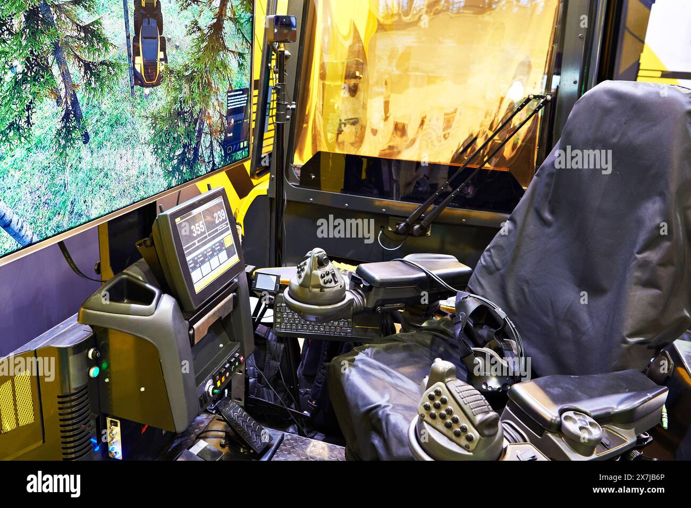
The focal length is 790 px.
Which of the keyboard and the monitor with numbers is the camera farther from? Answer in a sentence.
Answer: Of the keyboard and the monitor with numbers, the camera is farther from the keyboard.
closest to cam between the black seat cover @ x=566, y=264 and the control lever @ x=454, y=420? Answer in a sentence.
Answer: Depth-wise, of the black seat cover @ x=566, y=264 and the control lever @ x=454, y=420, the nearer is the control lever.
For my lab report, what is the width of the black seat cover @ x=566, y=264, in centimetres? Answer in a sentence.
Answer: Side to side, the width of the black seat cover @ x=566, y=264 is about 50 centimetres.
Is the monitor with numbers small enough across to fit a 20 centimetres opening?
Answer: no
